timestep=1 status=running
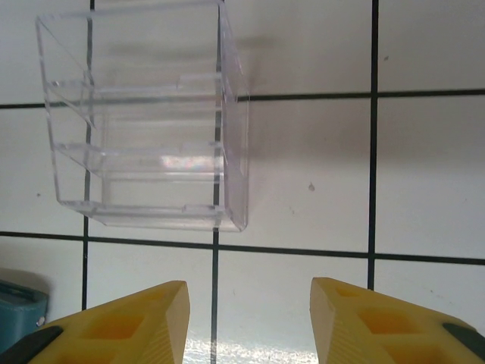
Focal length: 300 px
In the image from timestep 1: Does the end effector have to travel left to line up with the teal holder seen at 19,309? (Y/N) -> Y
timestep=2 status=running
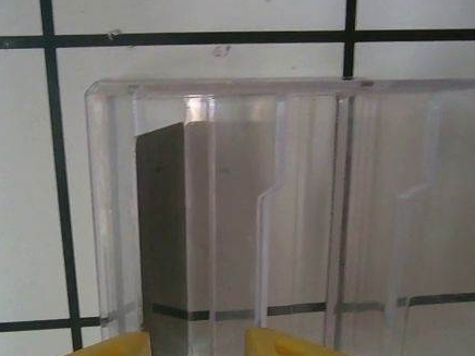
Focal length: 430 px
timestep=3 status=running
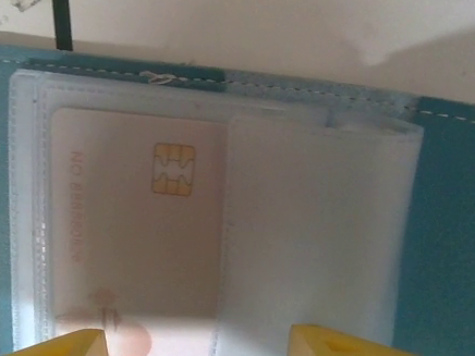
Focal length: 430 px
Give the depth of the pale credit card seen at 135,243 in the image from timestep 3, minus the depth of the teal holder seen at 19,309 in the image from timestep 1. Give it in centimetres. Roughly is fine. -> -10 centimeters
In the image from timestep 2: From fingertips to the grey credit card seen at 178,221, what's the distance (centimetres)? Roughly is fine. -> Around 6 centimeters
